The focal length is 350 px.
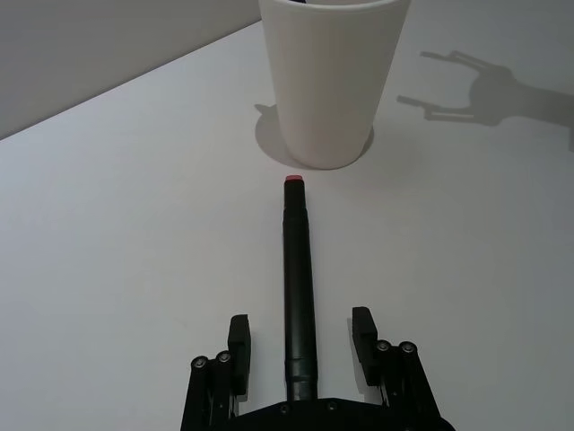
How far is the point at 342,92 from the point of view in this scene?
0.636ft

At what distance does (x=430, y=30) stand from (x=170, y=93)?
293 millimetres

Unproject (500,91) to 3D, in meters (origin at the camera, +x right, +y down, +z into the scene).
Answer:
(0.192, -0.108, 0.317)

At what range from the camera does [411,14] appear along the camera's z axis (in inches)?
16.36

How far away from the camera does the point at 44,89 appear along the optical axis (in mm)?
284

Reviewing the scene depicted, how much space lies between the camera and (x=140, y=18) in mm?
310

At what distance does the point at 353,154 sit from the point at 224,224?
102 millimetres

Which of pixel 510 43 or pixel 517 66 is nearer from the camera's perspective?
pixel 517 66

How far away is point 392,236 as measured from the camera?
218 mm

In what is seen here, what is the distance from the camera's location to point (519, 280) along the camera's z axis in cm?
19.9

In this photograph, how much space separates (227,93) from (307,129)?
12.5 cm

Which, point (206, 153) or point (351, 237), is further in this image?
point (206, 153)

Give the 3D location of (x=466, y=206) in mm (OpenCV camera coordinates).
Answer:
(118, -3, 233)

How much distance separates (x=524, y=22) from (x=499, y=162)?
26.1 cm

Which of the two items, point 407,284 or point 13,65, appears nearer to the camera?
point 407,284

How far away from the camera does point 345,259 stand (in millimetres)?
208

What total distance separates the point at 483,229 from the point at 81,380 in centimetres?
23.8

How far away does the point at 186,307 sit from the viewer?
190mm

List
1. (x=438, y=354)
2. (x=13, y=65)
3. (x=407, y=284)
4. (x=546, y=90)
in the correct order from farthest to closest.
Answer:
1. (x=546, y=90)
2. (x=13, y=65)
3. (x=407, y=284)
4. (x=438, y=354)

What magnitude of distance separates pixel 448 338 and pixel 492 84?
25.5 cm

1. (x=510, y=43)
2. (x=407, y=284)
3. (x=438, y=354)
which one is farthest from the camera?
(x=510, y=43)

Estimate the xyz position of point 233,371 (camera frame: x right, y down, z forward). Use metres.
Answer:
(-0.023, 0.068, 0.149)

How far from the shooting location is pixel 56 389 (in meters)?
0.163
